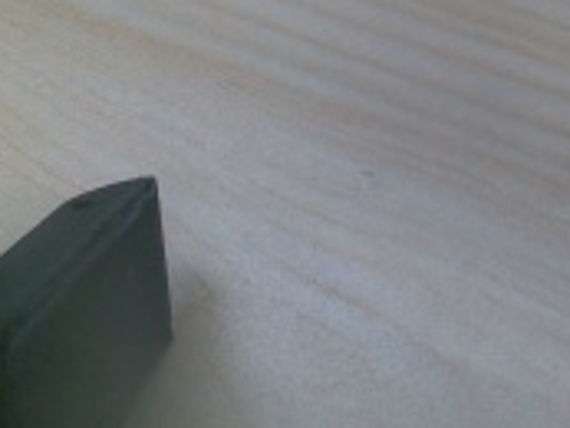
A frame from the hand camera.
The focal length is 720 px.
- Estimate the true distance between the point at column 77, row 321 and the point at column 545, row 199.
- About 70 millimeters
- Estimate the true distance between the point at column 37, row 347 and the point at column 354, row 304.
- About 49 millimeters
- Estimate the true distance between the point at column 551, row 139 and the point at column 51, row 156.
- About 81 millimeters
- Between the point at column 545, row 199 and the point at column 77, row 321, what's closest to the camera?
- The point at column 77, row 321
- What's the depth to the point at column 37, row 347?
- About 66 millimeters
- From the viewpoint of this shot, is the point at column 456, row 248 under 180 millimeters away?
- Yes
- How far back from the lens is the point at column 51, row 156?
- About 121 millimeters
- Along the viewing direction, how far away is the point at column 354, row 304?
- About 104 millimeters
